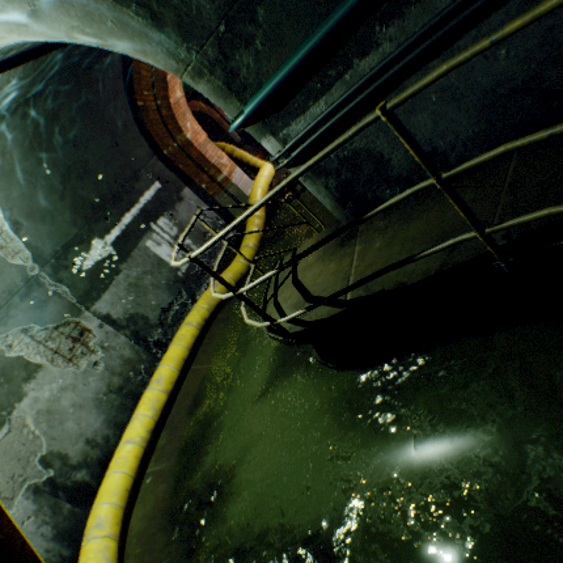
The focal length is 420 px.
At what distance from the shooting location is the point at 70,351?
21.8 feet

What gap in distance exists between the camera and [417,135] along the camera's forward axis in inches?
145

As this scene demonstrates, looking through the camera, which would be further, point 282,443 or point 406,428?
point 282,443

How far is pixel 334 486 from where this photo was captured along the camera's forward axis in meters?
3.77

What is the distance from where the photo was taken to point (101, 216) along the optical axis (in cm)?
804

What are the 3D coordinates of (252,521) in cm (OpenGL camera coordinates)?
(-29, -247, -431)

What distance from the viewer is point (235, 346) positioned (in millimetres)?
7345

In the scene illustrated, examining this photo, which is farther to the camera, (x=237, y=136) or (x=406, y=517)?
(x=237, y=136)

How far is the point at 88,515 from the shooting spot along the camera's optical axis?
5407 mm

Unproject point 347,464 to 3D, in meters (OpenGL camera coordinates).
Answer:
(0.62, -1.69, -3.83)

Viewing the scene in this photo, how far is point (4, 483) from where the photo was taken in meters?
4.96

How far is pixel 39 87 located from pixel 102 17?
10.9 feet

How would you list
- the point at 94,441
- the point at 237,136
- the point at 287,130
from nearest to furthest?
1. the point at 287,130
2. the point at 94,441
3. the point at 237,136

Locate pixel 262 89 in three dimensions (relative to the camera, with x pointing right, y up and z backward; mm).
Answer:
(-151, 1665, -3663)

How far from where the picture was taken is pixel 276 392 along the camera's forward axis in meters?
5.58

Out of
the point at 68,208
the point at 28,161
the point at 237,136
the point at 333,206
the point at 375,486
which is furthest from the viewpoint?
the point at 237,136

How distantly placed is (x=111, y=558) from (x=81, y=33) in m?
5.17

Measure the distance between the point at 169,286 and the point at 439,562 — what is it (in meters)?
6.91

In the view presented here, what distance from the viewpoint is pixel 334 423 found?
170 inches

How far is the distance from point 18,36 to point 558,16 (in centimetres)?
404

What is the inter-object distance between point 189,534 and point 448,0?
5572mm

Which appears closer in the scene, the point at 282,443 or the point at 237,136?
the point at 282,443

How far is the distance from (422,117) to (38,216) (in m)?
6.12
